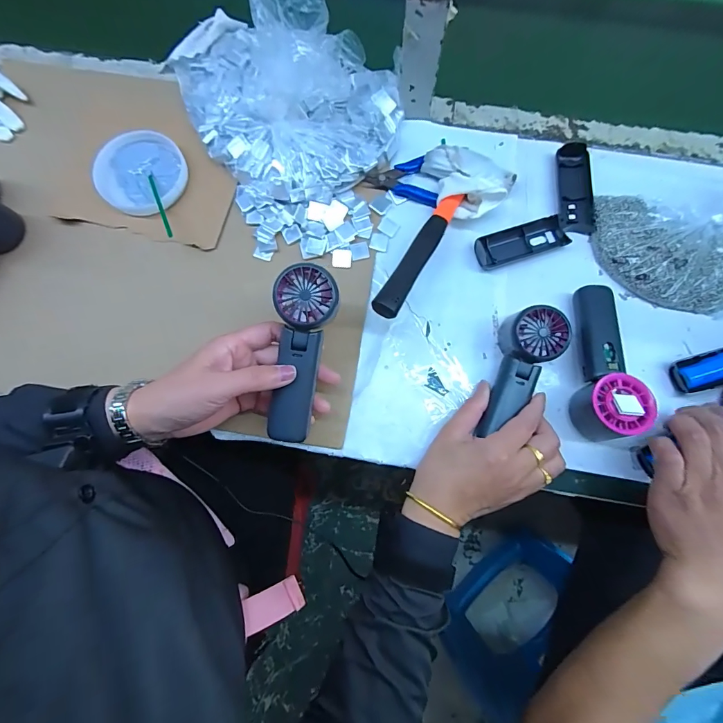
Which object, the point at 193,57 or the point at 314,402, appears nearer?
the point at 314,402

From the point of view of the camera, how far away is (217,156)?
17.74 inches

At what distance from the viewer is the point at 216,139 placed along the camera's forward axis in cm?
44.6

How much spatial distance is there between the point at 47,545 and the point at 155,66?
56.9 centimetres

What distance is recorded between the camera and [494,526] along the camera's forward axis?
106.8 centimetres

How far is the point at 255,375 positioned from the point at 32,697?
8.21 inches

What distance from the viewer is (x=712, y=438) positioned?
0.327m

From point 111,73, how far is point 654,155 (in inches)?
27.07

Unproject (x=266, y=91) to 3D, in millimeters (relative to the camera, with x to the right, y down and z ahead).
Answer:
(-98, -278, 398)

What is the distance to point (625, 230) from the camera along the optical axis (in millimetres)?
423

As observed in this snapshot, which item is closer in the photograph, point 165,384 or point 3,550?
point 3,550

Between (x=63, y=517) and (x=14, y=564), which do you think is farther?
(x=63, y=517)

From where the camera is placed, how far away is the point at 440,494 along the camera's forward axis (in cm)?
35.1

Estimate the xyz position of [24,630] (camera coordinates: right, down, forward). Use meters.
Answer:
(-0.148, 0.119, 0.171)

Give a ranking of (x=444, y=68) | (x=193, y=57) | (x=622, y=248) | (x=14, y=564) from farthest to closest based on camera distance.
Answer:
1. (x=444, y=68)
2. (x=193, y=57)
3. (x=622, y=248)
4. (x=14, y=564)

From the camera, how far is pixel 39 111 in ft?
1.608

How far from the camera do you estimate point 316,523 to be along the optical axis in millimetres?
1066

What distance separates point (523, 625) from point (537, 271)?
3.130 feet

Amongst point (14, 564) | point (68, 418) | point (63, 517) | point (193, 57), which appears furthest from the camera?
point (193, 57)

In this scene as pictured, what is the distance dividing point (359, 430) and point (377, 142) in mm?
324

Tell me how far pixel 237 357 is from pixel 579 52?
68.3 cm

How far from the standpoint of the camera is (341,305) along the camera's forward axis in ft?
1.385

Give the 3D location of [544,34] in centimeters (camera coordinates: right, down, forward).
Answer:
(26.8, -47.9, 56.7)
